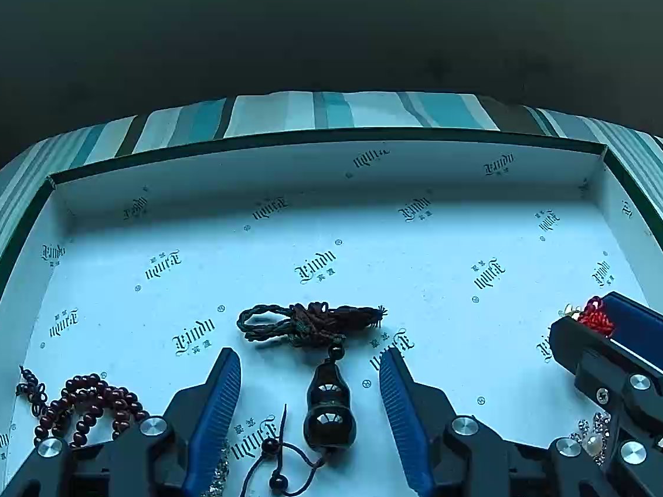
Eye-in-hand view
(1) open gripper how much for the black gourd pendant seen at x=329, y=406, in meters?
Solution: 0.014 meters.
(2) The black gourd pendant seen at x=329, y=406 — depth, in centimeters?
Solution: 11.0 centimeters.
